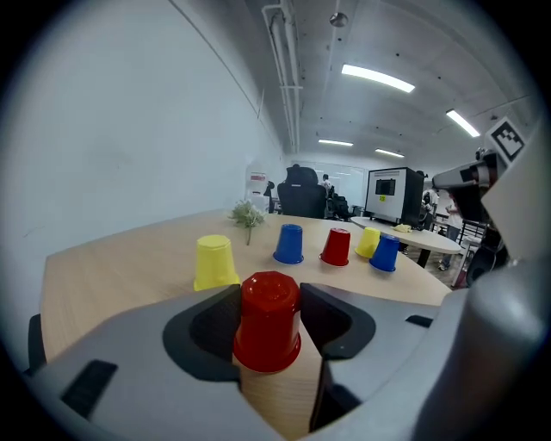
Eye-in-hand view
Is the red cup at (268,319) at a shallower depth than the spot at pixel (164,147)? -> yes
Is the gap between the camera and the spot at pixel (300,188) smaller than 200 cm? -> yes
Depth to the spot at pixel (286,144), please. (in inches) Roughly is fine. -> 194 in
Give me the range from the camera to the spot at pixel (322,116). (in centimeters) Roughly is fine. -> 368 cm
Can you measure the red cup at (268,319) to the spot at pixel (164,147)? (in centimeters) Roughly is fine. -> 88 cm
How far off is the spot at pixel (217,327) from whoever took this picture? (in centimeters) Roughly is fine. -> 7 cm
